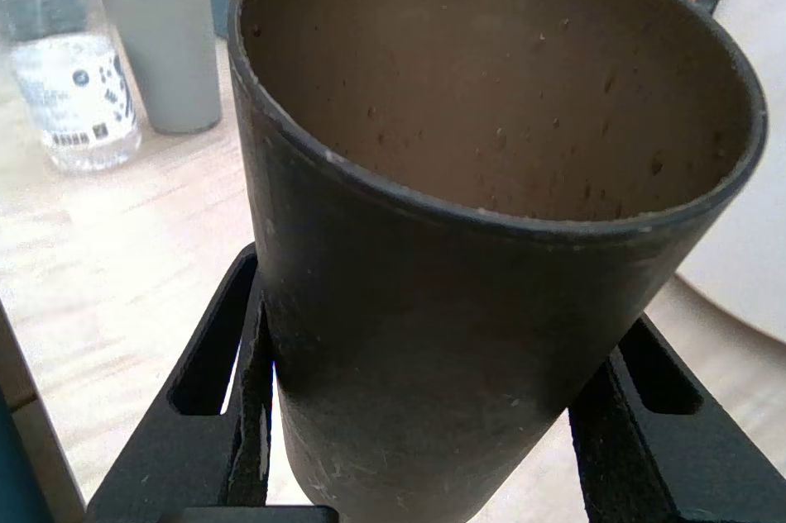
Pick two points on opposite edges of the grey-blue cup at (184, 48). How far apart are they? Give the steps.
Real span ≈ 6.6 cm
Edges: (128, 55), (215, 45)
Span in the image = sqrt((215 - 128)^2 + (55 - 45)^2) = 88 px
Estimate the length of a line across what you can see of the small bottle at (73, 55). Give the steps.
Real span ≈ 7.4 cm
Edges: (16, 80), (115, 37)
Span in the image = sqrt((115 - 16)^2 + (80 - 37)^2) = 108 px
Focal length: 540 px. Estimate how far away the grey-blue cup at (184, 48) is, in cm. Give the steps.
Distance from the camera = focal length * real span / span in the image = 540 * 6.6 / 88 = 40.5 cm
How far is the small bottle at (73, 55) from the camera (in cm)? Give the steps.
Distance from the camera = focal length * real span / span in the image = 540 * 7.4 / 108 = 37.0 cm
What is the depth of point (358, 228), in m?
0.08
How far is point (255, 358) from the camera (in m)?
0.13
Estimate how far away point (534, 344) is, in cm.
8.9
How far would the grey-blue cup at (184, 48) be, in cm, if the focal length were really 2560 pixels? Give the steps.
Distance from the camera = focal length * real span / span in the image = 2560 * 6.6 / 88 = 192.0 cm
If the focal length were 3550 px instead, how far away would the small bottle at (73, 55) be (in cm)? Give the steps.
Distance from the camera = focal length * real span / span in the image = 3550 * 7.4 / 108 = 243.2 cm
